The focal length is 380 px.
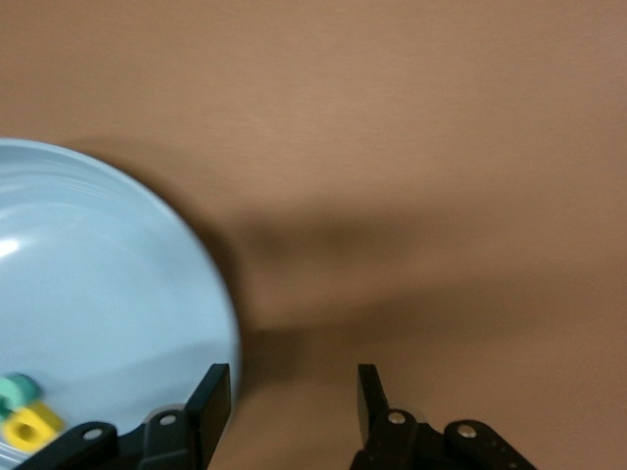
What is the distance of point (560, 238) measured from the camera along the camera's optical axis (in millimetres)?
197

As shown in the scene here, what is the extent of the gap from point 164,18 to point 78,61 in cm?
4.6

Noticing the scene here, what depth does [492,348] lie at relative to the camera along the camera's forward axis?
207 millimetres

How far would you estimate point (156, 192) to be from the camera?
19.0 centimetres

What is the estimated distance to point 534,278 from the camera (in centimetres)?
20.0

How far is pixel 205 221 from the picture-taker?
193 millimetres

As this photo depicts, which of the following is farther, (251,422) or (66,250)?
(251,422)

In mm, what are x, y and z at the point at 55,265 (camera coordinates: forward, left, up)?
(193, 134, -14)

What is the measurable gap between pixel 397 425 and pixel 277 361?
4.19 inches

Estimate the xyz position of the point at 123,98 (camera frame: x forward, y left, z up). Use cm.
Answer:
(18.3, 9.3, 6.8)

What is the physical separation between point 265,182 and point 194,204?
0.123ft

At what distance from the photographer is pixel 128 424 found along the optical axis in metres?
0.207

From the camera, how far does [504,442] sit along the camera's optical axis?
0.102 m

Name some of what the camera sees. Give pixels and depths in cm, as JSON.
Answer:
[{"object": "blue plate", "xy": [99, 274], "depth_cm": 19.4}]

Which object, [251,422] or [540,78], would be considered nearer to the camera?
[540,78]

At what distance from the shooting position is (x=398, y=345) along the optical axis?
0.206 metres

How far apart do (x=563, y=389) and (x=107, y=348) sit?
252 mm
